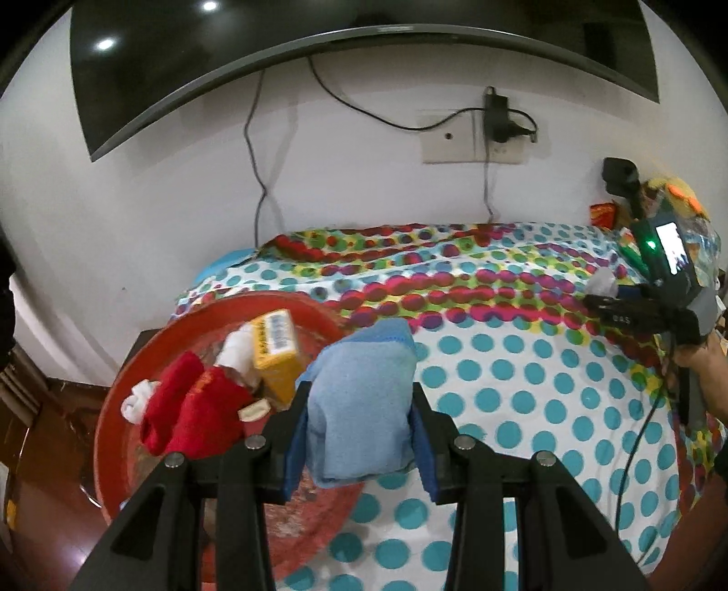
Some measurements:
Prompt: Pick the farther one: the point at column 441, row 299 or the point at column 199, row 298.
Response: The point at column 199, row 298.

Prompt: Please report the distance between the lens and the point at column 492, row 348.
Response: 25.8 centimetres.

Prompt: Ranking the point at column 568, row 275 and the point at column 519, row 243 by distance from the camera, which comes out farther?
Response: The point at column 519, row 243.

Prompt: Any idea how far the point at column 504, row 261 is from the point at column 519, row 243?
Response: 6.9 centimetres.

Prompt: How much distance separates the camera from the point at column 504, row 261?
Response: 35.6 centimetres.

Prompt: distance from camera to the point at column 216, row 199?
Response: 40.9 centimetres.

